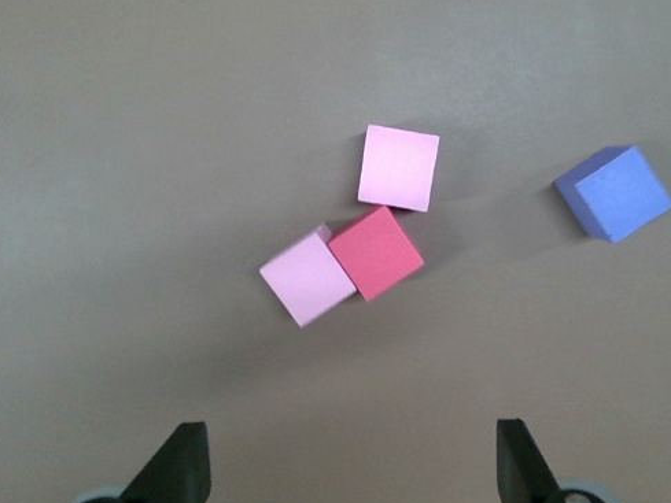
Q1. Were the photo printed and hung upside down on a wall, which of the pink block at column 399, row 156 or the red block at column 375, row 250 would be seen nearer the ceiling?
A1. The red block.

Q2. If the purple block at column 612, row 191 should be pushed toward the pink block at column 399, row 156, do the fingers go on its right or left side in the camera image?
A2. Right.

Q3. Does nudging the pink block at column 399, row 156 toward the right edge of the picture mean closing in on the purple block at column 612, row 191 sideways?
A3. Yes.

